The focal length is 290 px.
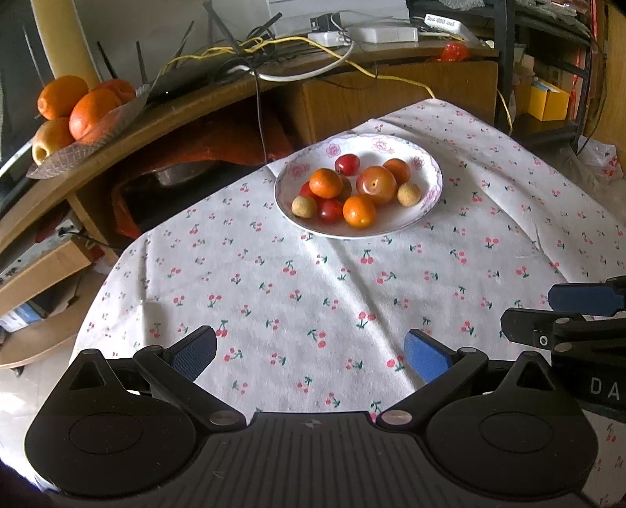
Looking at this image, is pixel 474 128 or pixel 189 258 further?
pixel 474 128

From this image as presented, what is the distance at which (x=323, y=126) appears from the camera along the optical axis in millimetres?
432

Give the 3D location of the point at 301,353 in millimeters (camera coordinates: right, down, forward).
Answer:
(-8, 71, 226)

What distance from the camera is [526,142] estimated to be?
63.3 cm

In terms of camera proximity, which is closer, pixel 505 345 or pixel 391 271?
pixel 505 345

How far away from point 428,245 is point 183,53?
0.690 m

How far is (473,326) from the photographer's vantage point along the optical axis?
20.6 centimetres

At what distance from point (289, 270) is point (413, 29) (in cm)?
55.0

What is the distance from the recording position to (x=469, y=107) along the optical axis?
466 millimetres

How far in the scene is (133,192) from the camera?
0.423 meters

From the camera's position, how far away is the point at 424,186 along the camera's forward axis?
0.287 metres

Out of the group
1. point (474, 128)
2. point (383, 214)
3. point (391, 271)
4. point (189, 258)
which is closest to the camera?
point (391, 271)

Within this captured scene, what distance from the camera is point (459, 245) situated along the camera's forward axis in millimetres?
255

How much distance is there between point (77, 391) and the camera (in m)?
0.056

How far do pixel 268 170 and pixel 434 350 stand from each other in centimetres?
34.2

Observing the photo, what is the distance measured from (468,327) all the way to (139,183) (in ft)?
1.669

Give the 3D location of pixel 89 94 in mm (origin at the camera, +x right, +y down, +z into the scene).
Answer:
(-298, -228, 255)

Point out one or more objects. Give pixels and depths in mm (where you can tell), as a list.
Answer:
- apple (78, 110)
- cherry-print tablecloth (313, 281): 265 mm
- larger orange-red fruit (376, 185): 270 mm
- curved wooden shelf (164, 117): 318 mm
- white flower-rimmed plate (430, 172): 283 mm
